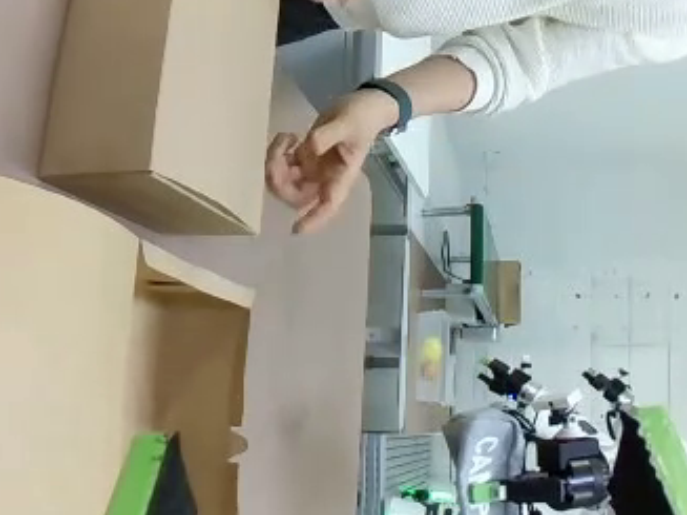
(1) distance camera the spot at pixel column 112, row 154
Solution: Seen from the camera, the spot at pixel column 112, row 154 lies at a depth of 44.6 cm.
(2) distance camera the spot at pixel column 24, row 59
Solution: Seen from the camera, the spot at pixel column 24, row 59 lies at a depth of 44.2 cm.
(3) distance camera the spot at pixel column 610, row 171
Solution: Seen from the camera, the spot at pixel column 610, row 171 lies at a depth of 363.7 cm.
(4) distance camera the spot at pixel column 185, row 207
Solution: Seen from the camera, the spot at pixel column 185, row 207 lies at a depth of 52.8 cm.
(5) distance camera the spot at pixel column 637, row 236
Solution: Seen from the camera, the spot at pixel column 637, row 236 lies at a depth of 349.8 cm.
